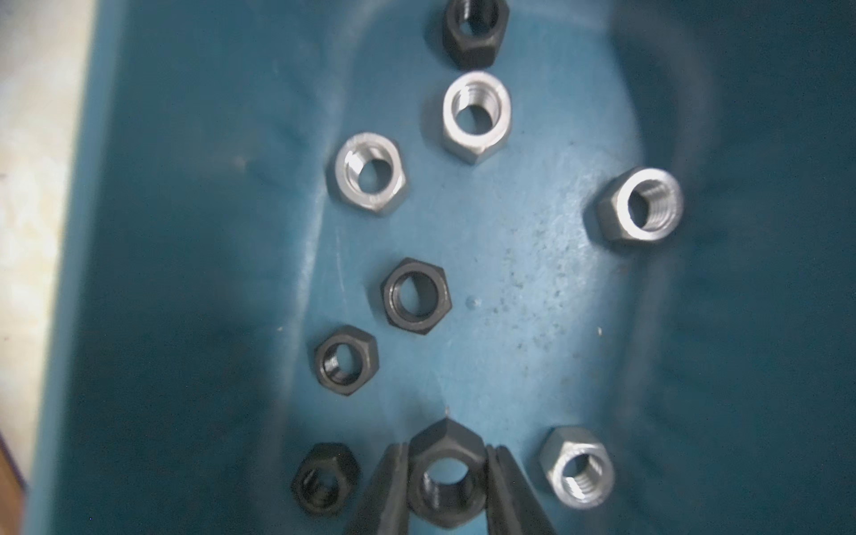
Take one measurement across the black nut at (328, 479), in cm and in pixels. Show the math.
Actual span ~ 2.1 cm
Edges: (302, 462), (350, 494)
Apparent span = sqrt((350 - 302)**2 + (494 - 462)**2) = 58 px
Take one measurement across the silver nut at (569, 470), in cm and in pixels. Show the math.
Actual span ~ 2.4 cm
Edges: (548, 481), (606, 452)
Apparent span = sqrt((606 - 548)**2 + (481 - 452)**2) = 65 px
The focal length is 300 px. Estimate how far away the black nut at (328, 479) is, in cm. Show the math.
Depth = focal length * actual span / apparent span = 300 * 2.1 / 58 = 10.9 cm
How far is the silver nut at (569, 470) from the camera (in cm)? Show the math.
Depth = focal length * actual span / apparent span = 300 * 2.4 / 65 = 11.1 cm
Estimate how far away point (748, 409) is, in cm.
8.4
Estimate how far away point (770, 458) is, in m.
0.077
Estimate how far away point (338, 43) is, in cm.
10.7
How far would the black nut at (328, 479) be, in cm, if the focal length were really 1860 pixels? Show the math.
Depth = focal length * actual span / apparent span = 1860 * 2.1 / 58 = 67.3 cm
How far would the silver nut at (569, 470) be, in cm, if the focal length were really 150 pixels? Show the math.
Depth = focal length * actual span / apparent span = 150 * 2.4 / 65 = 5.5 cm
